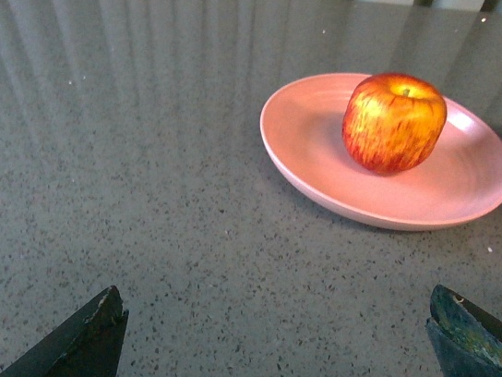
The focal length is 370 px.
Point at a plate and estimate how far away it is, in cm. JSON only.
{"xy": [464, 179], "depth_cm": 28.7}
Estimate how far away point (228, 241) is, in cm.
24.4
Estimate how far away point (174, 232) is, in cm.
24.8
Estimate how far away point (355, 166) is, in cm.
29.8
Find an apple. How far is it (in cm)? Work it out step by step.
Location: (395, 115)
Edges: (371, 170), (412, 76)
Apparent span = sqrt((412 - 371)^2 + (170 - 76)^2) = 103 px
Actual span: about 7.4 cm
Distance = focal length * actual span / apparent span = 370 * 7.4 / 103 = 26.6 cm
